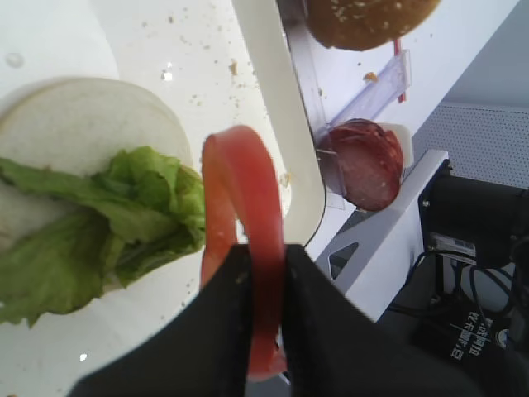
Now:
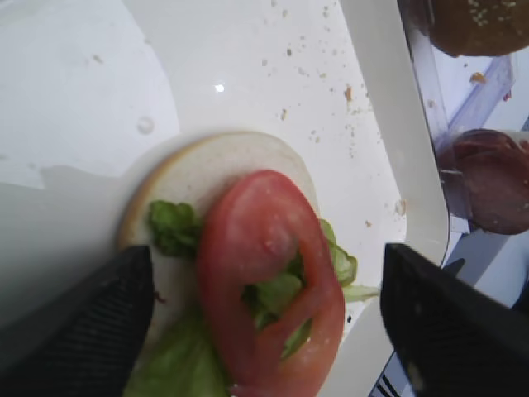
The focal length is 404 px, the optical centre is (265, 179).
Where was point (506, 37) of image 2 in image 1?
[363, 33]
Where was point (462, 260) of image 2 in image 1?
[356, 244]
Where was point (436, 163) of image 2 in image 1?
[313, 142]
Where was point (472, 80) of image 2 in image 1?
[366, 78]
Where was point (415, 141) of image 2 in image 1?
[294, 119]
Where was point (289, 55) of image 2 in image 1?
[171, 23]
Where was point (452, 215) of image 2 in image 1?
[330, 191]
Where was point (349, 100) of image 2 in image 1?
[234, 74]
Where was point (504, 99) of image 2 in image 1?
[399, 101]
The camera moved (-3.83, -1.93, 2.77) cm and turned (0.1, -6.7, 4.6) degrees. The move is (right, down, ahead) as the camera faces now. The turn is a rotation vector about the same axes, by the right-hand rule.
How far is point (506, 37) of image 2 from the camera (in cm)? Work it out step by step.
Same point in image 1: (363, 33)
Lens distortion: small
Corrected for the turn = (363, 33) rotated by (-0.1, 6.7, -4.6) degrees = (402, 19)
Shift in x = 402 - 506 = -104 px
Pixels from centre = 402 - 265 = 137 px
Depth = (focal length * move right - pixels from centre * move ahead) / shift = (404 * (-3.83) - 137 * 2.77) / (-104) = (-1547.32 - 379.49) / (-104) = -1926.81 / (-104) = 18.5 cm
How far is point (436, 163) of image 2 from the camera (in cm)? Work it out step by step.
Same point in image 1: (313, 142)
Lens distortion: small
Corrected for the turn = (313, 142) rotated by (-0.1, 6.7, -4.6) degrees = (359, 136)
Shift in x = 359 - 436 = -77 px
Pixels from centre = 359 - 265 = 94 px
Depth = (focal length * move right - pixels from centre * move ahead) / shift = (404 * (-3.83) - 94 * 2.77) / (-77) = (-1547.32 - 260.38) / (-77) = -1807.7 / (-77) = 23.5 cm
